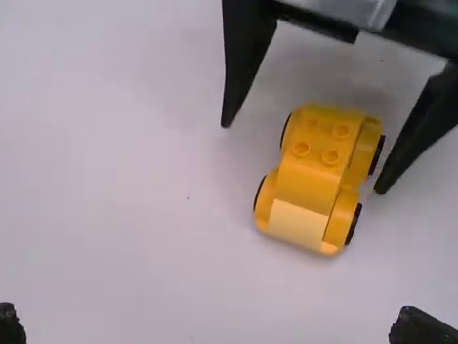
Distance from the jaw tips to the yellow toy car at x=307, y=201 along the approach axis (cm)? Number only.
11.4
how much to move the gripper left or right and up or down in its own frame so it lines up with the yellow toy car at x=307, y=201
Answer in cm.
right: 5.6, then down: 2.5
